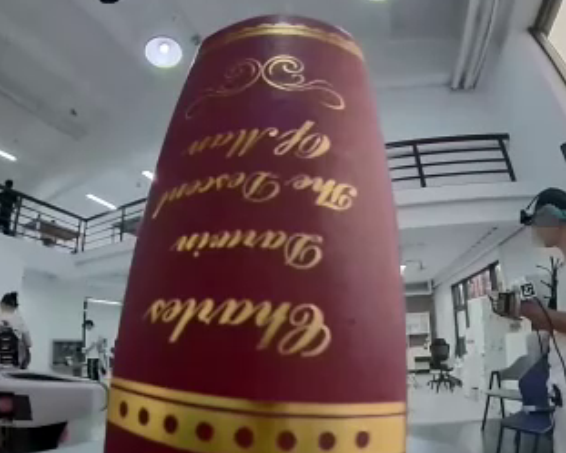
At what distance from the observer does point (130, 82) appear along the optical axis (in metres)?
4.83

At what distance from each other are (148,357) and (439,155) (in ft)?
14.37

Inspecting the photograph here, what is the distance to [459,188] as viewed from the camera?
10.285 feet

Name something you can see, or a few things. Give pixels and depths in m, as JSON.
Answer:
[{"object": "book", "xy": [257, 375], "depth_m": 0.059}]

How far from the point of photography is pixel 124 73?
4.64m

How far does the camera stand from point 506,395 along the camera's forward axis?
194.3 cm

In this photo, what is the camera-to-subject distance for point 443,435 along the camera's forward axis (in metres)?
2.28

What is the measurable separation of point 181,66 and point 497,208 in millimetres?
5475

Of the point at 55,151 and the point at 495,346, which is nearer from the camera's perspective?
the point at 495,346

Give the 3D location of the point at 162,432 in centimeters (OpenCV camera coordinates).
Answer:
(-3.1, 5.2, 5.4)

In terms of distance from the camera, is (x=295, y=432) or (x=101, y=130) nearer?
(x=295, y=432)

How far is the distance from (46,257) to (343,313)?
19.976 ft

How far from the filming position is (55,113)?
16.332 feet

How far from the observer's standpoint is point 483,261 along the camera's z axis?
192.16 inches

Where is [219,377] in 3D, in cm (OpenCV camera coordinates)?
(-1.6, 3.7, 5.9)

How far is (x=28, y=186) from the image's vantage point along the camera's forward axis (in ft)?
21.83

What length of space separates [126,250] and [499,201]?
5534 mm

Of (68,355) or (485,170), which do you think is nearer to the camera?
(485,170)
